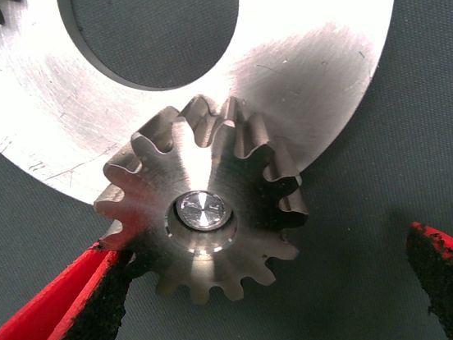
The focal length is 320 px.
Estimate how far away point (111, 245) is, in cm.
7.7
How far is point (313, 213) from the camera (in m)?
0.12
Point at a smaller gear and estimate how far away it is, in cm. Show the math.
Position in the image: (203, 198)
Edges: (132, 136), (266, 259)
Size in the image = sqrt((266 - 132)^2 + (259 - 136)^2) = 182 px
Physical size: about 4.4 cm
Distance from the camera = focal length * physical size / size in the image = 320 * 4.4 / 182 = 7.7 cm
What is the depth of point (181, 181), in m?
0.07
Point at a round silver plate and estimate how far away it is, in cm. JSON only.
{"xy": [299, 60], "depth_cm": 9.3}
